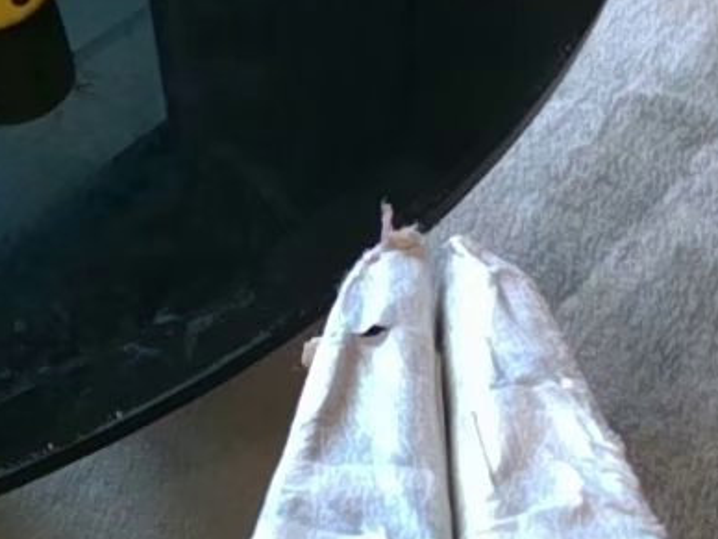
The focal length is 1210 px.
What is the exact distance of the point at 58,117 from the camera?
43.6 centimetres

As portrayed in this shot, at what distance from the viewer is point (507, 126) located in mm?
444

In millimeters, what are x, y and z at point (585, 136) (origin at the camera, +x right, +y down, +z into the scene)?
(192, -112, 1042)

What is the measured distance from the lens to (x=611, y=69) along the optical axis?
109.0 centimetres

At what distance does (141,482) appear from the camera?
827 millimetres

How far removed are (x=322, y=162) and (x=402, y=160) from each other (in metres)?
0.028

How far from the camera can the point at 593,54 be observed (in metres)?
1.103

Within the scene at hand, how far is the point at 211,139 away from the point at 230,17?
0.066 meters

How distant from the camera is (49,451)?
34.9cm

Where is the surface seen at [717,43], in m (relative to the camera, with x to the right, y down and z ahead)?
(0.325, -0.204, 1.119)

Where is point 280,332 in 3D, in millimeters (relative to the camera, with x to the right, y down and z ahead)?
(-25, 20, 380)

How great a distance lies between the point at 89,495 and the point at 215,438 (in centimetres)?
9.7

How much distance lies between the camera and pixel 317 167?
42.6cm

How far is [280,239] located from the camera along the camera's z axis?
1.321 feet

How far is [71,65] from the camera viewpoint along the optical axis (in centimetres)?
45.3
